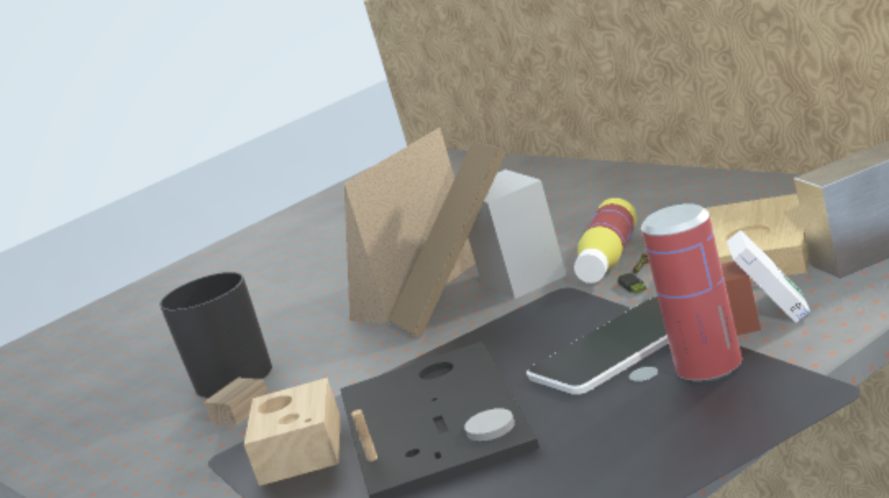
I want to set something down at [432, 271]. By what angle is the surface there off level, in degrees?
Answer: Around 46°
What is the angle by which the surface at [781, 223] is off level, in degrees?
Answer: Around 0°
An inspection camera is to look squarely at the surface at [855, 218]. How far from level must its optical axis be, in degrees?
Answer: Around 0°
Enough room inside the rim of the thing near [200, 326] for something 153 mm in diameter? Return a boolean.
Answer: False
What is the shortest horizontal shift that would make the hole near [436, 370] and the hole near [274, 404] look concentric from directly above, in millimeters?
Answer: Around 145 mm
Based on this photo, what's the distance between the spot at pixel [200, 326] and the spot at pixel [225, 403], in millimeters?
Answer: Around 89 mm
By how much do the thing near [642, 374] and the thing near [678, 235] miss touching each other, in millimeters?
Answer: Around 17 mm
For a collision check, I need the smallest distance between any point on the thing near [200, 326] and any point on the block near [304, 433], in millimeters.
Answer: Around 129 mm
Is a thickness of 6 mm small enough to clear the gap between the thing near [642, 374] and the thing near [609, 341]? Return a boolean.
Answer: True
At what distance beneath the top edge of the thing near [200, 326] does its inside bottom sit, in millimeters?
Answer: Around 94 mm
